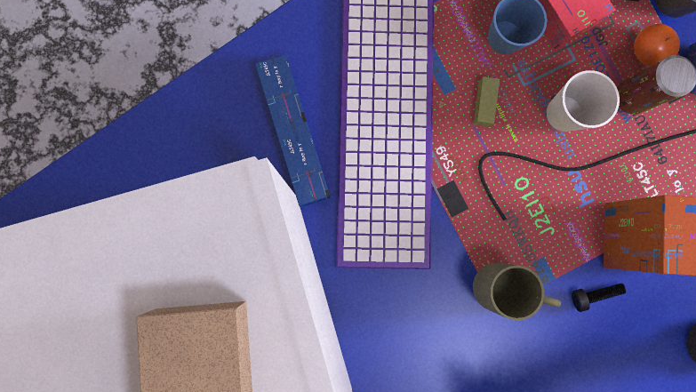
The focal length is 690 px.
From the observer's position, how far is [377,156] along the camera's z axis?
0.96 meters

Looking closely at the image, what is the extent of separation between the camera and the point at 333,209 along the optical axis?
3.191 feet

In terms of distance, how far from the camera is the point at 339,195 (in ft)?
3.15

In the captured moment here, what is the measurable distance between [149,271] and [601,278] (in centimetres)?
69.2

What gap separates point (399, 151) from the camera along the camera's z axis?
0.97 meters

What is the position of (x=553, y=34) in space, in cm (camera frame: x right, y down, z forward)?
(29.0, -22.8, 97.0)

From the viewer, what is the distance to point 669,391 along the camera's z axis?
0.97 metres

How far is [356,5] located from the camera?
38.36 inches

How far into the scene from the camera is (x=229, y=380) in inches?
17.66

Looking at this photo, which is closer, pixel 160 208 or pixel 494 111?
pixel 160 208

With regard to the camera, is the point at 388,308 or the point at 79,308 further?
the point at 388,308

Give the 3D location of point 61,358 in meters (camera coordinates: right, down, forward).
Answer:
(-0.202, 0.115, 0.498)

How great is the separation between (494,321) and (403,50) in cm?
40.1

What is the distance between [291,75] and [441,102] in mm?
216

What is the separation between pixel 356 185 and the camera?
3.144 ft

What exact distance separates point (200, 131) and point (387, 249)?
12.13 inches

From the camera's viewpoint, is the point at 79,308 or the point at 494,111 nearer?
the point at 79,308

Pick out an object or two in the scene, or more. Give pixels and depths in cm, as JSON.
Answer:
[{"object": "bolt", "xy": [596, 295], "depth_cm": 95.3}, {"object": "cup", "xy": [516, 23], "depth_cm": 98.4}, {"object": "box", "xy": [292, 131], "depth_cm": 93.8}]
